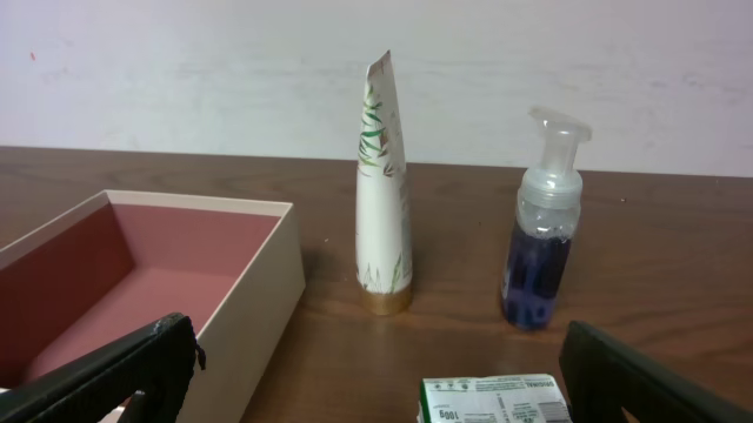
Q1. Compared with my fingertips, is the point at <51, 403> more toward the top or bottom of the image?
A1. The point at <51, 403> is closer to the bottom edge than the fingertips.

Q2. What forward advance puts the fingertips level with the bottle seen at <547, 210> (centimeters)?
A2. Still 17cm.

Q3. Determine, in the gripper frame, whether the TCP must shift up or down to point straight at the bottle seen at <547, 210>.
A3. You'd move down.

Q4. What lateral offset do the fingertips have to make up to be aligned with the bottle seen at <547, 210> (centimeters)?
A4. Roughly 12cm to the right.

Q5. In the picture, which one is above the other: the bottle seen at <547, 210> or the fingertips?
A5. In the picture, the bottle seen at <547, 210> is above the fingertips.

